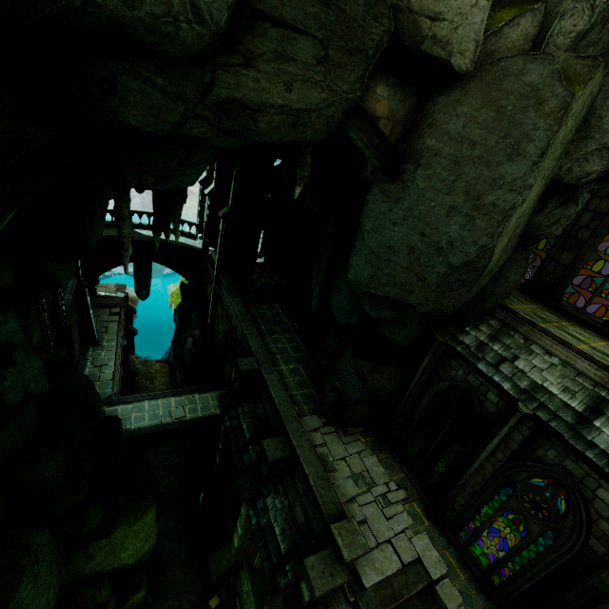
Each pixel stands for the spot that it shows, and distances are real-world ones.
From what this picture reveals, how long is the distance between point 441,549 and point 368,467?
10.8ft

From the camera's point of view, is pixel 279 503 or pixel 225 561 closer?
pixel 279 503

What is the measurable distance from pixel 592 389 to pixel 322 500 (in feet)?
27.3

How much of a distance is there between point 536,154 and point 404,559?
464 inches

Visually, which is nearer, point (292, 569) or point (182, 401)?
point (292, 569)

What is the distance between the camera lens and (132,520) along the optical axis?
13258mm

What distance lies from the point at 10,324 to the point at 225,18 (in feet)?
26.8

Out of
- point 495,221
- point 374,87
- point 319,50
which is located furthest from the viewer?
point 495,221

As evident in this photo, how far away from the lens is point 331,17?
5.14m

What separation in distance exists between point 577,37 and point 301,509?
14530mm

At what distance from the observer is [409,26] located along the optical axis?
18.7 ft

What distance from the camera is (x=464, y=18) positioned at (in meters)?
5.70

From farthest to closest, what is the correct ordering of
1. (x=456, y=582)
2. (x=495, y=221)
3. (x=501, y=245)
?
1. (x=456, y=582)
2. (x=501, y=245)
3. (x=495, y=221)

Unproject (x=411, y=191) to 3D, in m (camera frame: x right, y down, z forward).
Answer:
(2.76, -2.90, 7.84)

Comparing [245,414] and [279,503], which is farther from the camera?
[245,414]

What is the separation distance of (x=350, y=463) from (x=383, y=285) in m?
7.42

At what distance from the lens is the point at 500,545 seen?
13555mm

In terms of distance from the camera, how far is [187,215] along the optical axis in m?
74.3

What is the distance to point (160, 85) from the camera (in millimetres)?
4578

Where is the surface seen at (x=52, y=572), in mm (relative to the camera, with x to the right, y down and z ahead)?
(-8550, 9099, 10344)

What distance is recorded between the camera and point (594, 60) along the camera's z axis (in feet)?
19.1

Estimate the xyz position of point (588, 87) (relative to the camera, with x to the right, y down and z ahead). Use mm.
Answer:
(5506, -4215, 5902)

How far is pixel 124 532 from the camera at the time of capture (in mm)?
12953
